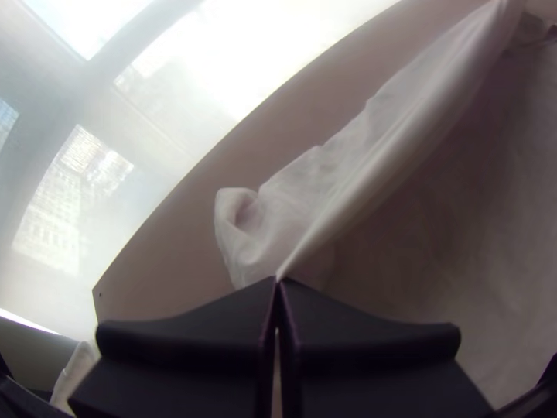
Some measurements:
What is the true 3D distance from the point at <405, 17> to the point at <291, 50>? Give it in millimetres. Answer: Straight line: 199 mm.
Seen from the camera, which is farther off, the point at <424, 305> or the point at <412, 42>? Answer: The more distant is the point at <412, 42>.
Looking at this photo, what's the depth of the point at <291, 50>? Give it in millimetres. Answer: Close to 395 mm.
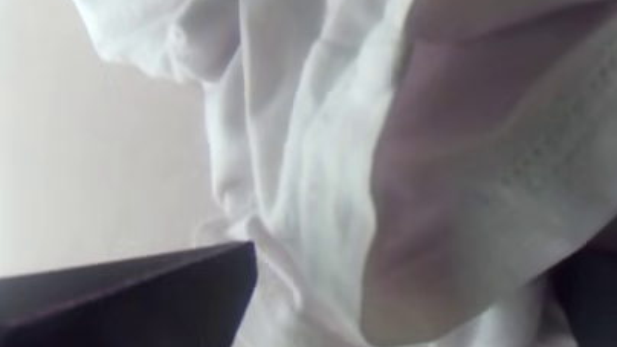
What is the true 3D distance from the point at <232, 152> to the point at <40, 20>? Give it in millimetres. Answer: Straight line: 326 mm.
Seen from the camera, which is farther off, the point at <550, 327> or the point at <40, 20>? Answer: The more distant is the point at <40, 20>.
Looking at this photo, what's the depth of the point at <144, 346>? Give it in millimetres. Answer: Close to 73 mm.
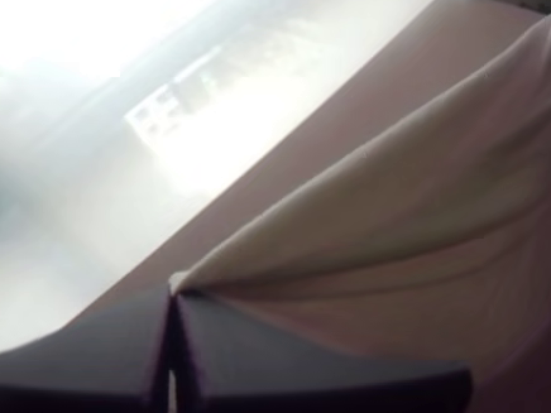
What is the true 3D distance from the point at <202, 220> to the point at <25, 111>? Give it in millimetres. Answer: Straight line: 350 mm.
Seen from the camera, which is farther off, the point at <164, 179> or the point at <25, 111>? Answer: The more distant is the point at <164, 179>.
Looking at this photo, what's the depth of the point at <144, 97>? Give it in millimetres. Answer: Close to 728 mm.
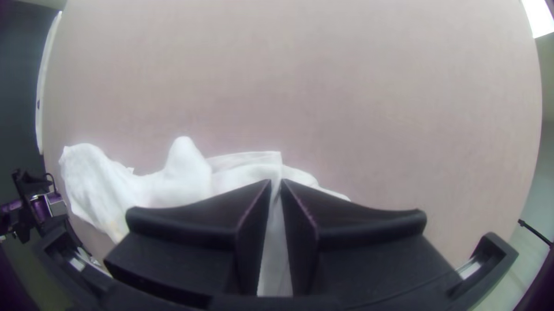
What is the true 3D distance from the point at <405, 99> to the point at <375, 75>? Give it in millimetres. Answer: Straight line: 28 mm.
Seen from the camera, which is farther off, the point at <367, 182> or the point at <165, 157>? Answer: The more distant is the point at <165, 157>.
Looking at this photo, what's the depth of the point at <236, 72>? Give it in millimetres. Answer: Close to 140 mm.
